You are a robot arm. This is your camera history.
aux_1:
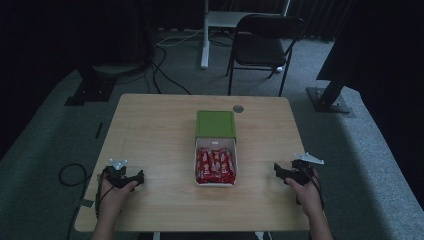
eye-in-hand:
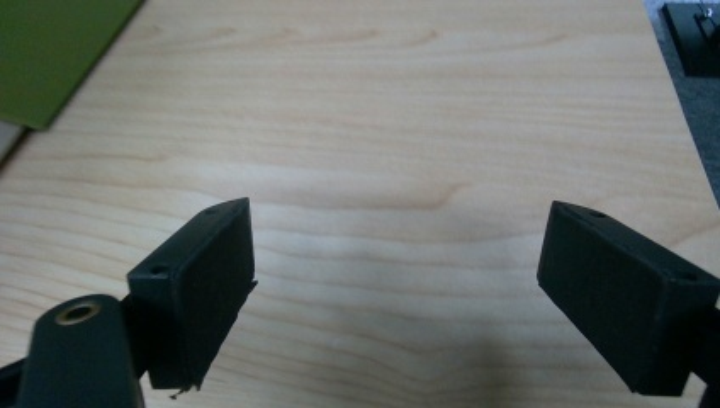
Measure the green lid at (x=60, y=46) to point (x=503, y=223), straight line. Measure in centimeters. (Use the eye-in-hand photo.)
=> 23.2
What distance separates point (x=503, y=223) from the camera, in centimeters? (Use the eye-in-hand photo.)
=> 14.0
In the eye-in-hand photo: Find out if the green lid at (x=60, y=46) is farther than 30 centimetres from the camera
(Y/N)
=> N.
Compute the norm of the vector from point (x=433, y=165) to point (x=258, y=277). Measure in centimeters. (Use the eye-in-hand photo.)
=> 8.4
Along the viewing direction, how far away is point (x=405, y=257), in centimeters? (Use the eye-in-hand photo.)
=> 13.6
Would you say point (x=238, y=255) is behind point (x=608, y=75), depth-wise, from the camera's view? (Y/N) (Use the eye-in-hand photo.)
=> N.
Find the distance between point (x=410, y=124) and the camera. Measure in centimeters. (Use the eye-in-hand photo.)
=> 16.8
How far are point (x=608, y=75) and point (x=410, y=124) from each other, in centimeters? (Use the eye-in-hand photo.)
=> 9.8
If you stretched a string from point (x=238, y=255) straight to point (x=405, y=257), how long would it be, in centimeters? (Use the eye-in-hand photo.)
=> 7.0
